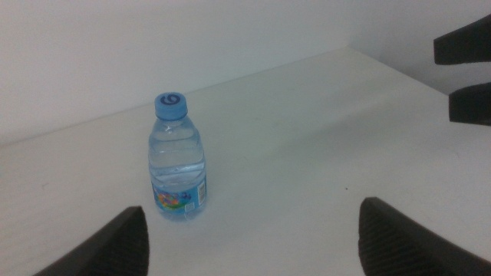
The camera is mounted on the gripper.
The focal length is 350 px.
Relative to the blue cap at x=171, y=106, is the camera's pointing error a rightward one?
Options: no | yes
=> yes
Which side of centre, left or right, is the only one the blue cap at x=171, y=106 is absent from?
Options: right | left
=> right
